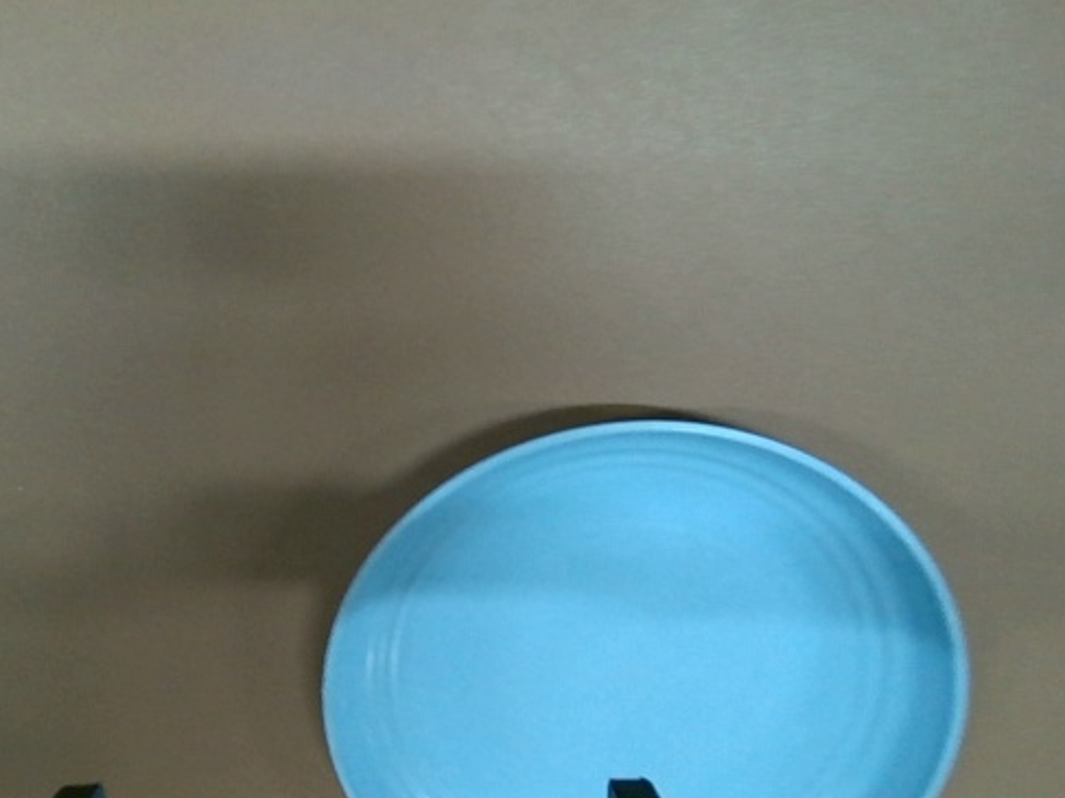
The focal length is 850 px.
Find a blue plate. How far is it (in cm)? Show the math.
Position in the image: (685, 606)
Opposite edges: (330, 750), (956, 611)
Size in the image = √((956 - 330)² + (750 - 611)²) = 641 px
Physical size ≈ 19.2 cm
Distance = focal length × physical size / size in the image = 850 × 19.2 / 641 = 25.5 cm
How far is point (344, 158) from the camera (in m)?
0.24
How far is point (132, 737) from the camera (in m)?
0.31
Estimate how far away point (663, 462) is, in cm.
24.9
